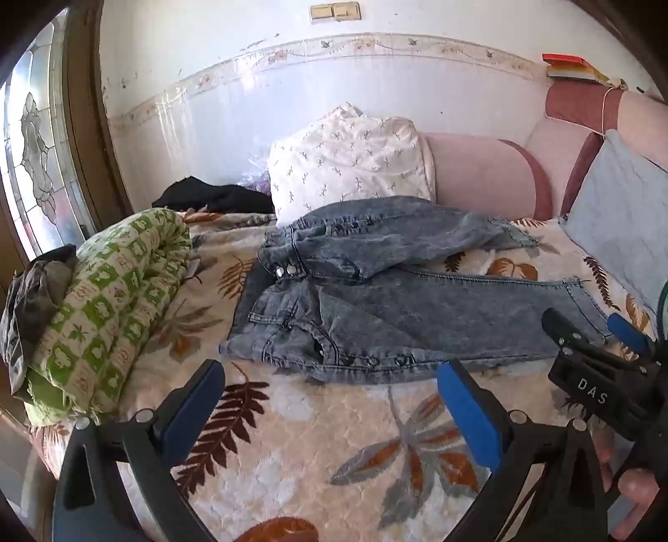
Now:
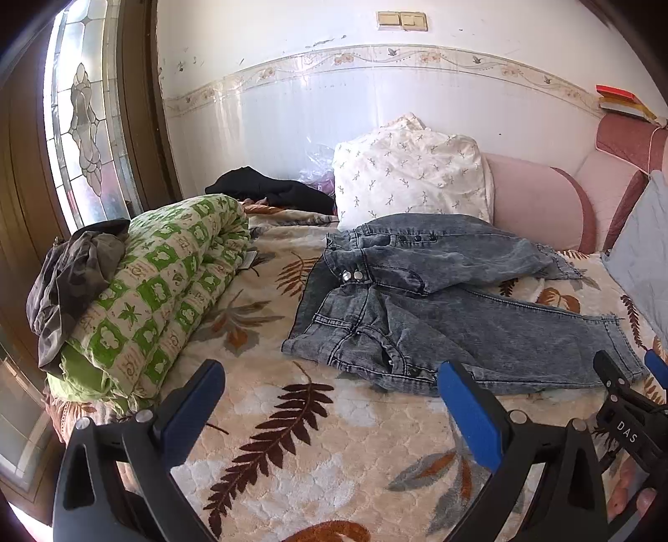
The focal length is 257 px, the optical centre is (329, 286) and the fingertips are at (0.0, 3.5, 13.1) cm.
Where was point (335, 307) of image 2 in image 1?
[269, 304]
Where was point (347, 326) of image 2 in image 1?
[279, 321]
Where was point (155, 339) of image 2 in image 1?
[104, 355]
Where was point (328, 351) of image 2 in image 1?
[260, 348]
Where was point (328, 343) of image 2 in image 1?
[260, 340]
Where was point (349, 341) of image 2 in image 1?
[281, 336]
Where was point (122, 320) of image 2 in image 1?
[72, 340]
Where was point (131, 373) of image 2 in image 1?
[85, 388]
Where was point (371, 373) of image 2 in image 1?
[303, 366]
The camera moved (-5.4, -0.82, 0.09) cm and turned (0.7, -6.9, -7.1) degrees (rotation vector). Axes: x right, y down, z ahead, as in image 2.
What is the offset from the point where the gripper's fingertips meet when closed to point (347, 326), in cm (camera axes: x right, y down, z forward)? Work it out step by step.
Match in image 1: (279, 321)
Lens distortion: small
Without the rotation = (279, 321) rotated by (-0.7, 6.9, 7.1) degrees = (306, 319)
Shift in x = 306 - 347 = -41 px
Pixels from centre = 306 - 329 = -23 px
Depth = (focal length * move right - pixels from centre * move ahead) / shift = (257 * (-5.4) - (-23) * 0.09) / (-41) = (-1387.8 - (-2.07)) / (-41) = -1385.73 / (-41) = 33.8 cm
Right of the camera = (x - centre x) * depth / focal length = (347 - 329) * 33.8 / 257 = 2.4 cm
Down from the camera = (y - centre y) * depth / focal length = (326 - 286) * 33.8 / 257 = 5.3 cm
Offset = (right, down, depth) - fingertips = (2.4, 5.3, 33.8) - (0.0, 3.5, 13.1) = (2.4, 1.8, 20.7) cm
Between the fingers? no
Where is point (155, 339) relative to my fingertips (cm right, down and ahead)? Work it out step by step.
Match in image 1: (104, 355)
Lens distortion: too large to triangulate
Depth: about 25.0 cm
Right of the camera: about -20.8 cm
Down from the camera: about 6.3 cm
Offset = (right, down, depth) - fingertips = (-20.8, 6.3, 25.0) - (0.0, 3.5, 13.1) = (-20.8, 2.8, 11.9) cm
Between the fingers? no
